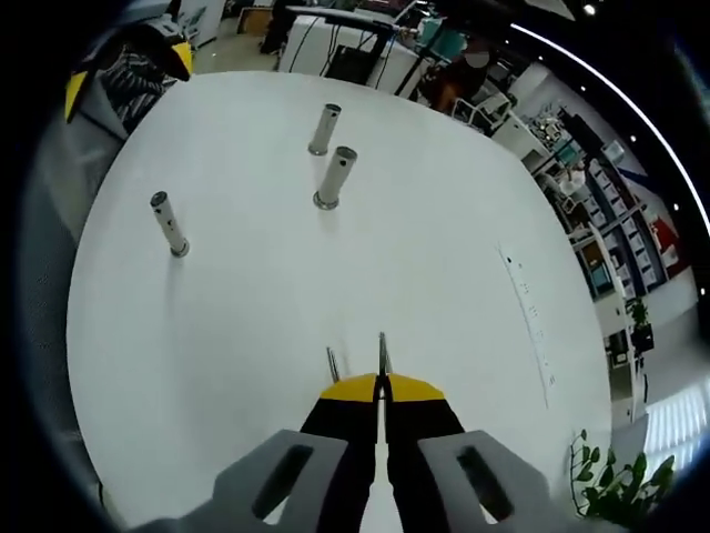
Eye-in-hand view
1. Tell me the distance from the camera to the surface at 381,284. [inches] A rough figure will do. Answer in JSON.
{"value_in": 9}
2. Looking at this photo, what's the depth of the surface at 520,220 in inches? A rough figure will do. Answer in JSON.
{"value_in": 17}
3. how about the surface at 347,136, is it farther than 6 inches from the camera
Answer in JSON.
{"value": true}
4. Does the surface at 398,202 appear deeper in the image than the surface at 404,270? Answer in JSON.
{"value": true}
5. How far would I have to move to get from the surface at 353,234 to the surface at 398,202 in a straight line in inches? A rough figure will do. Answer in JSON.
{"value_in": 3}
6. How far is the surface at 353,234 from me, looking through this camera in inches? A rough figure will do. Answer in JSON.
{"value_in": 9}
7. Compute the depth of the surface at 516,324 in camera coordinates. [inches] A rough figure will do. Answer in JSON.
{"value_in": 11}
